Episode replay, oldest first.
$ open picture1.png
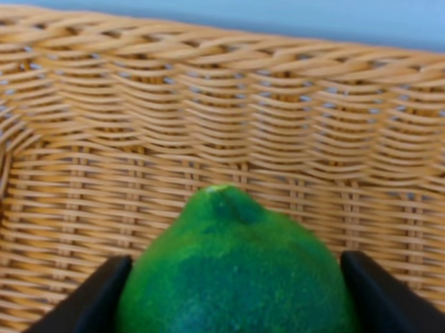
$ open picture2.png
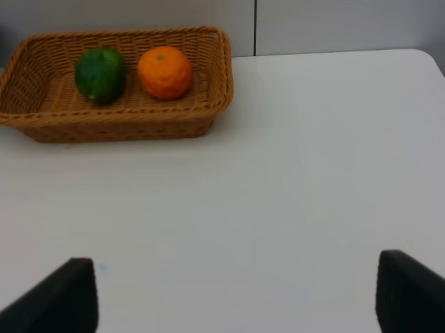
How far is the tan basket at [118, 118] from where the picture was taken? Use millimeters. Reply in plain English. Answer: Approximately 484 millimeters.
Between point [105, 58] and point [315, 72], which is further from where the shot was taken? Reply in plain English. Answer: Point [315, 72] lies farther out.
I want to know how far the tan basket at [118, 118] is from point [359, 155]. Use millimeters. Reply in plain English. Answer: roughly 293 millimeters
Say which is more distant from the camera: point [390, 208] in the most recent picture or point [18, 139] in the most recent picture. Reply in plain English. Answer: Point [18, 139] in the most recent picture lies farther out.
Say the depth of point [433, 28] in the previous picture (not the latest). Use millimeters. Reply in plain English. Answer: 244 millimeters or so.
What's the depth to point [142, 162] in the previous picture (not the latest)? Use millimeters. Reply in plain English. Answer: 236 millimeters.
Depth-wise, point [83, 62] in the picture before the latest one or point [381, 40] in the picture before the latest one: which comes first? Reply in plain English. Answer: point [83, 62] in the picture before the latest one
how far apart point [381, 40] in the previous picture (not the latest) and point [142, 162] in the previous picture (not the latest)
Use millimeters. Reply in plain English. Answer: It comes to 154 millimeters.
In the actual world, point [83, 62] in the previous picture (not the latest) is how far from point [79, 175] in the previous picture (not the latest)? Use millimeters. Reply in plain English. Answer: Approximately 69 millimeters.
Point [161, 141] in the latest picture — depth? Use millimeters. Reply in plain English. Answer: Point [161, 141] in the latest picture sits about 554 millimeters away.
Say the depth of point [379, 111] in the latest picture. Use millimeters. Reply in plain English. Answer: It's roughly 575 millimeters from the lens.
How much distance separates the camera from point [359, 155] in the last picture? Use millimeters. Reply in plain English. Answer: It's 519 millimeters away.
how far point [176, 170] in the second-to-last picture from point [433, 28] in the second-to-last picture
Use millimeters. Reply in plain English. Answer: Best guess: 169 millimeters.
